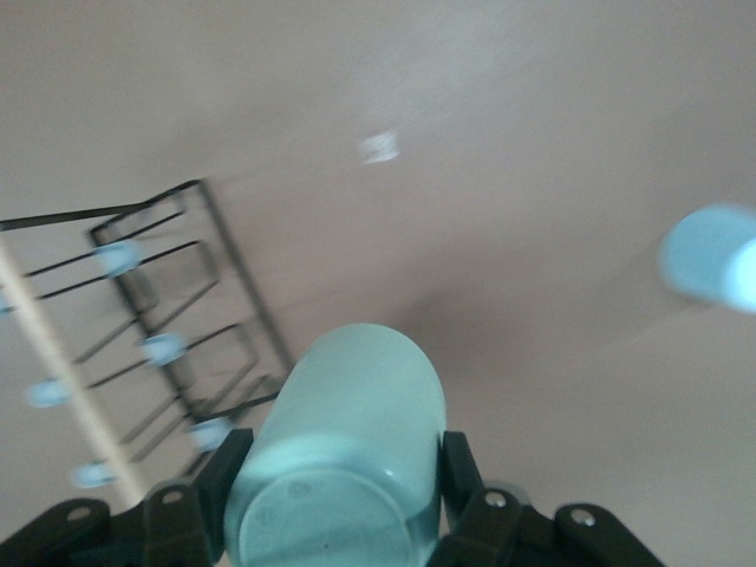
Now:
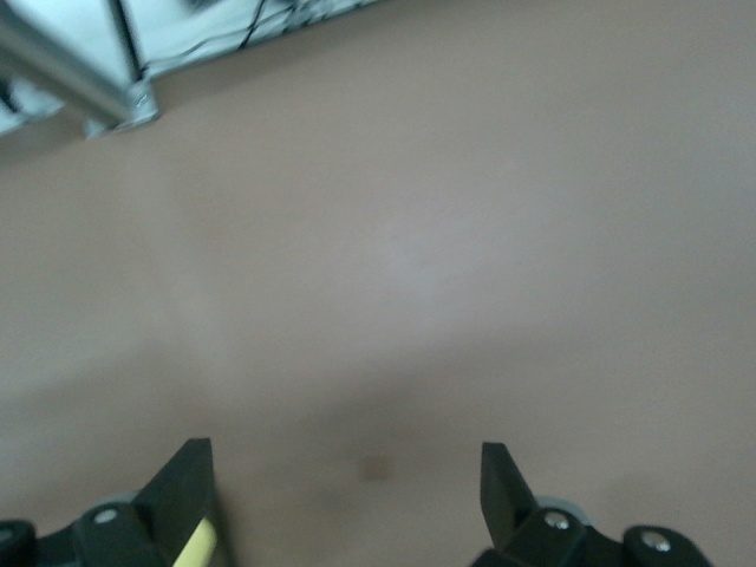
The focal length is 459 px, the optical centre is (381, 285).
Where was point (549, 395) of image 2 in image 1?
[569, 25]
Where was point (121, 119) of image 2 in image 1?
out of view
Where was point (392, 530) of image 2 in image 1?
[397, 214]
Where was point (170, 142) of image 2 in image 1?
out of view
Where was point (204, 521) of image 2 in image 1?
[202, 234]
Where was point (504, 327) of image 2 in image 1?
out of view
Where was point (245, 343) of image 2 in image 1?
[201, 22]
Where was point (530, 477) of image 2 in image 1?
[548, 132]
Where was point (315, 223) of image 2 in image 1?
out of view
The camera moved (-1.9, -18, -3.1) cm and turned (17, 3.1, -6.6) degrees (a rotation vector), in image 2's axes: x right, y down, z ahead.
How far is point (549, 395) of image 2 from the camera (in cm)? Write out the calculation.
In image 1: (569, 25)
Lens distortion: small
Without the rotation = (569, 25) rotated by (-17, -3.1, 6.6) degrees = (541, 204)
Shift in y = 204 - 395 = -191 px
Pixels from centre = 204 - 285 = -81 px
Depth = (focal length * move down - pixels from centre * move ahead) / shift = (459 * (-18) - (-81) * (-3.1)) / (-191) = (-8262 - 251.1) / (-191) = -8513.1 / (-191) = 44.6 cm
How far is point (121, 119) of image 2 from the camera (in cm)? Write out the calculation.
In image 1: out of view, so can't triangulate
Estimated depth ~ 47.2 cm
